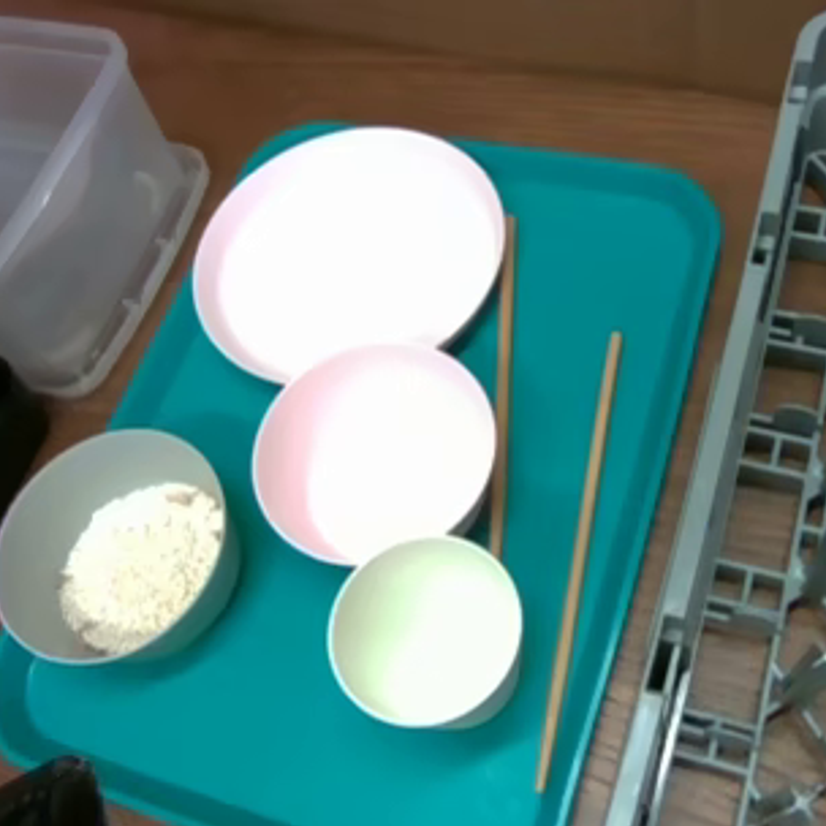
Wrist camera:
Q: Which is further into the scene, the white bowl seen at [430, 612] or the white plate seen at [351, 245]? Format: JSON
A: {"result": "white plate"}
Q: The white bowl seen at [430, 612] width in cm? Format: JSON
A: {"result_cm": 7.6}
